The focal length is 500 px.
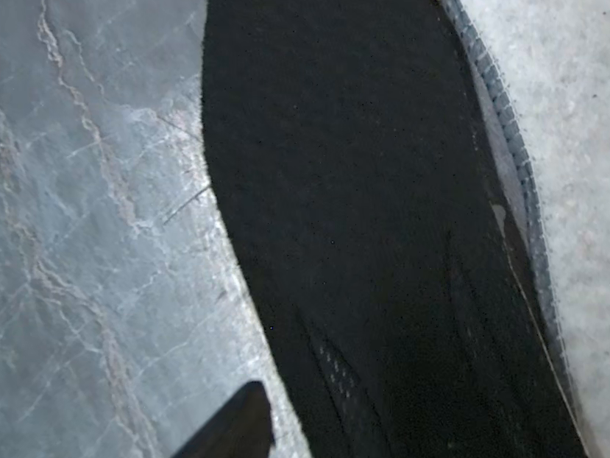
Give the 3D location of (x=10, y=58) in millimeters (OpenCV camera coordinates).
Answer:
(-93, -55, 192)

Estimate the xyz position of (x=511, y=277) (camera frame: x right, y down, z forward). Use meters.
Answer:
(0.058, 0.013, 0.136)

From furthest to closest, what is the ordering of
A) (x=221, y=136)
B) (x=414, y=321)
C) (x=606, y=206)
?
(x=221, y=136) → (x=414, y=321) → (x=606, y=206)

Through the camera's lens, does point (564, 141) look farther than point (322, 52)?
No

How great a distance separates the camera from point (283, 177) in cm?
15.9

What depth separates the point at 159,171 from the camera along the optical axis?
175 millimetres

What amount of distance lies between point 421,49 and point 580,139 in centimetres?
5.6

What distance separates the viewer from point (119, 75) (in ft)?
0.593

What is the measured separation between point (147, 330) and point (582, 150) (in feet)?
0.449

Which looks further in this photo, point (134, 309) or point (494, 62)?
point (134, 309)

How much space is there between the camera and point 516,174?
0.143 meters

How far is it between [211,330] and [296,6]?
9.6 centimetres

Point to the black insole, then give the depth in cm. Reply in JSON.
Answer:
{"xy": [346, 161], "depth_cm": 15.4}

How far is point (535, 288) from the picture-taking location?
0.137m

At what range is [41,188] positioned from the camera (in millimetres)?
186

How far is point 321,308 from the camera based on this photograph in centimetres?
15.4

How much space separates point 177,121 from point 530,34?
0.374 ft

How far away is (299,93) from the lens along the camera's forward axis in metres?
0.159
